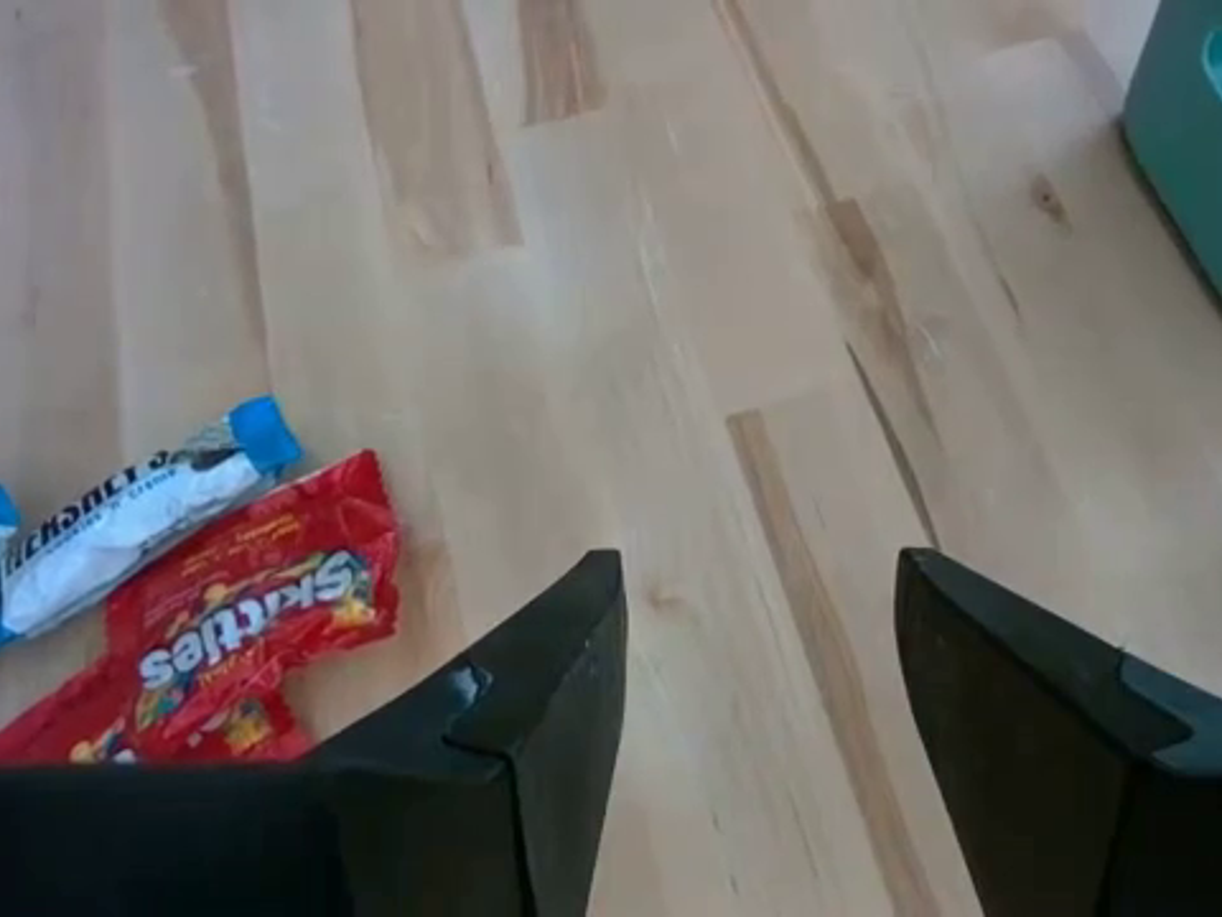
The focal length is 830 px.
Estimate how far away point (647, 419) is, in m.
0.249
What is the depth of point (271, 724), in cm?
21.2
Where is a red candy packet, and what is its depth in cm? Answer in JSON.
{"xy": [268, 594], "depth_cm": 21.3}
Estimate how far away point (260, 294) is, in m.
0.268
